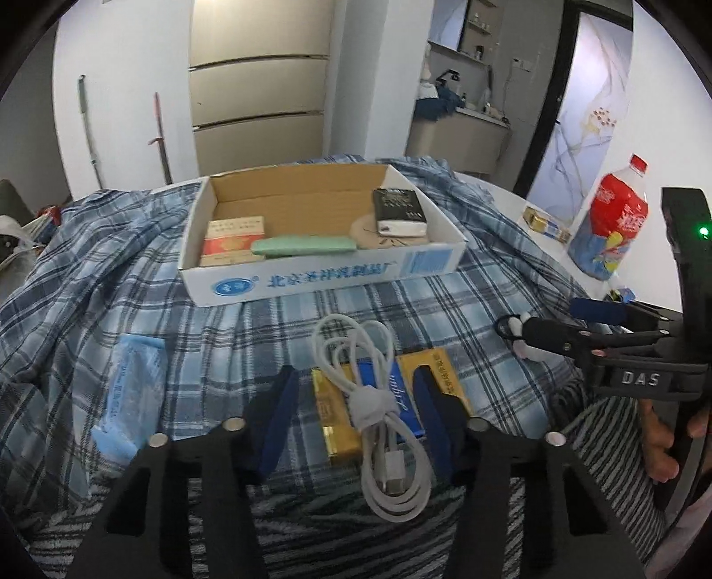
From the viewpoint of this photo, point 222,93 is 0.689 meters away.
For point 137,214 versus point 153,185, closer to the camera is point 137,214.
Taking depth into account, point 222,93 and point 271,200 are 0.820 meters apart.
The real-world distance between point 222,224 and point 514,223 is approximately 0.338 meters.
Point 514,223 has a depth from the camera of 0.299 meters.
Point 271,200 is at a depth of 0.313 meters.
From the lens, point 222,224 is about 0.231 meters away.
